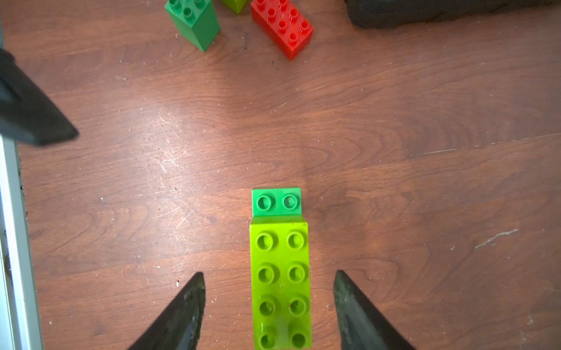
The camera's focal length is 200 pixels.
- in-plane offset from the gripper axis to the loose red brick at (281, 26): 0.9 cm right, 12.2 cm up.
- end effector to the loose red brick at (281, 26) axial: 18.3 cm.
